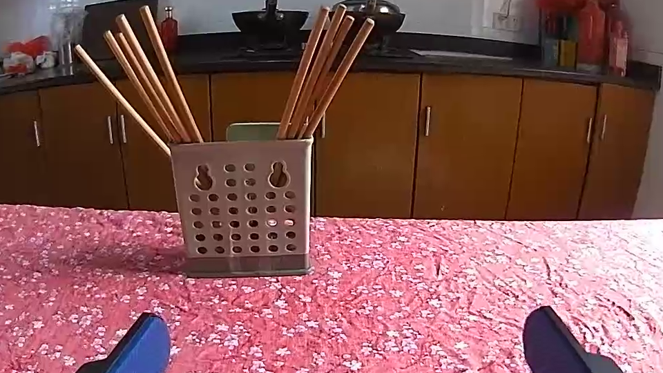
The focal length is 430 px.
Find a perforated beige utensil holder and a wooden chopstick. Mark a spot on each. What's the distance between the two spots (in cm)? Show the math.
Perforated beige utensil holder: pixel (242, 195), depth ~ 39.3 cm
Wooden chopstick: pixel (100, 74), depth ~ 32.6 cm
Difference in the image plane ~ 16.4 cm
Depth difference = 39.3 - 32.6 = 6.7 cm
Total distance = sqrt(difference in the image plane**2 + depth difference**2) = sqrt(16.4**2 + 6.7**2) = 17.7 cm
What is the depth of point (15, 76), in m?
1.558
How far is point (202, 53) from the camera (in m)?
1.736
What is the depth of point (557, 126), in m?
1.607
